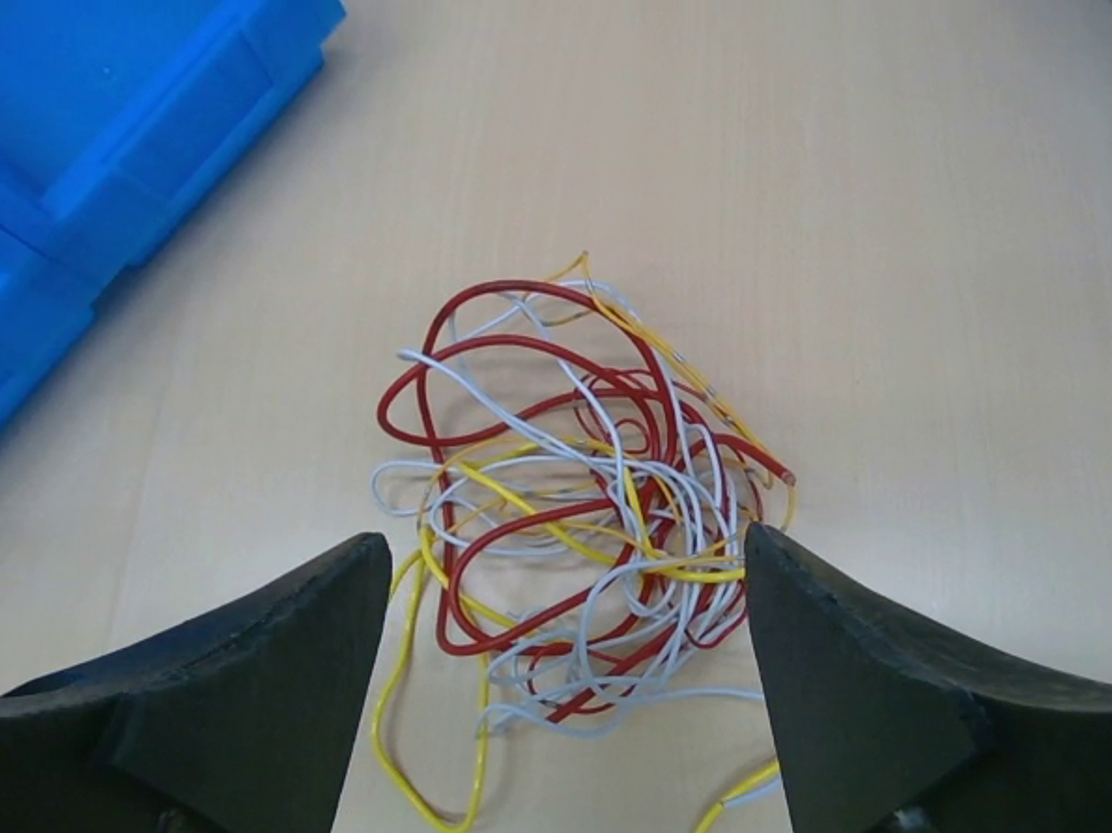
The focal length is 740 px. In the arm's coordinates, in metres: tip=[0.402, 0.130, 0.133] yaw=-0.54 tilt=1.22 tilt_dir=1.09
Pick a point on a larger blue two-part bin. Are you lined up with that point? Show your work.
Larger blue two-part bin: at (169, 73)
Going straight down, the gripper lands at: (624, 607)
Offset right in the picture ≈ -0.158 m
Offset up in the picture ≈ 0.192 m
Picture right, in the arm's axes = (cos(yaw), sin(yaw)) = (cos(-0.54), sin(-0.54)) = (0.858, -0.514)
Picture up, in the arm's axes = (-sin(yaw), cos(yaw)) = (0.514, 0.858)
Move = offset right × picture right + offset up × picture up = -0.158 × (0.858, -0.514) + 0.192 × (0.514, 0.858) = (-0.037, 0.246) m
Goal = tip + move = (0.402, 0.130) + (-0.037, 0.246) = (0.365, 0.376) m
Distance to move = √((-0.037)² + 0.246²) = 0.249 m
Lined up (within 0.02 m)? 0.249 ≥ 0.02, so no
